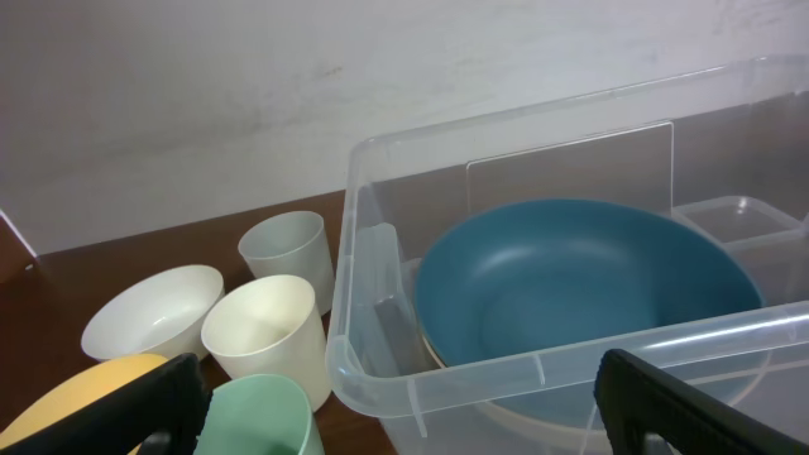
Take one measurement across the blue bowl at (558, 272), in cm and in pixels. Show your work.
Actual size ≈ 19.9 cm
Opposite edges: (415, 297), (711, 242)
Size in the image = √((711 - 415)² + (297 - 242)²) = 301 px
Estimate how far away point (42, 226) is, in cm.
64.2
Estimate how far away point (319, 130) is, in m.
0.588
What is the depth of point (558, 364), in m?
0.150
